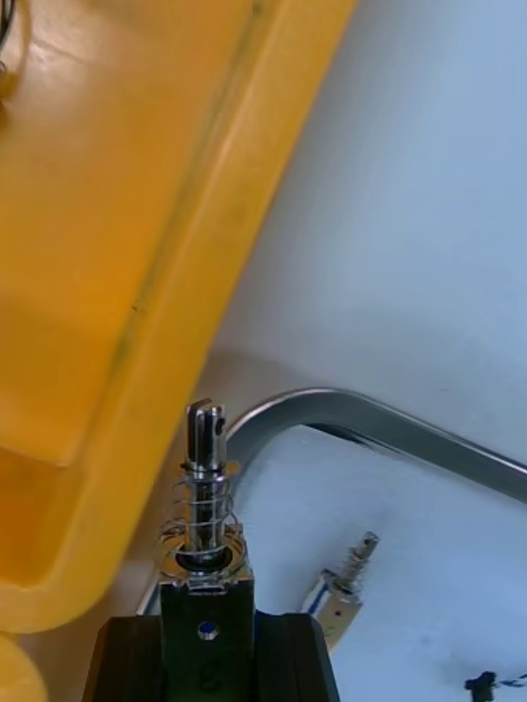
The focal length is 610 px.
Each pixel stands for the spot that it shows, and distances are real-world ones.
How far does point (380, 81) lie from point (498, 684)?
0.248 meters

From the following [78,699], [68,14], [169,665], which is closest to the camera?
[169,665]

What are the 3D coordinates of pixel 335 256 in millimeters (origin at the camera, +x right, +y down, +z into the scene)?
(25, -34, 220)

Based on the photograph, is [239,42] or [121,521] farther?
[239,42]

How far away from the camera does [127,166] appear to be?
20.1 centimetres

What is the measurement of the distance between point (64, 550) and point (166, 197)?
117 mm

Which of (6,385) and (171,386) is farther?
(6,385)

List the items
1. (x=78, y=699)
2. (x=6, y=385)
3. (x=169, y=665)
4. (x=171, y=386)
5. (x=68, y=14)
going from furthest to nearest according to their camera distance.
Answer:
(x=78, y=699)
(x=6, y=385)
(x=68, y=14)
(x=171, y=386)
(x=169, y=665)

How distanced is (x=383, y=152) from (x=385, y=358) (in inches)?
2.90

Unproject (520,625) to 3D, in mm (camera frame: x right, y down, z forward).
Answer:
(107, 115, 263)

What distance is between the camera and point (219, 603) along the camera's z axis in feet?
0.302

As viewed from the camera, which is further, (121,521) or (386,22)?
(386,22)

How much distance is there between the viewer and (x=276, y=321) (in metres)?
0.222

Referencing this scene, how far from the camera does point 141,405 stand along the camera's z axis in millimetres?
153

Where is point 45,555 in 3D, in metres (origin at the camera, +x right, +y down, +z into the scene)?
(-0.062, 0.058, 0.169)

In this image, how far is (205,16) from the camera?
193 mm

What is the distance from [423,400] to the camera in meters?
0.237

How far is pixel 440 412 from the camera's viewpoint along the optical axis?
0.786 ft

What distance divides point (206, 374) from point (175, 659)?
0.450ft

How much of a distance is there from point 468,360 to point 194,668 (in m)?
0.174

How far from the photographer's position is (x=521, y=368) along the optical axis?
240 millimetres

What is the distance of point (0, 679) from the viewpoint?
167 mm

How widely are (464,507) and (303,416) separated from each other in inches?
3.52
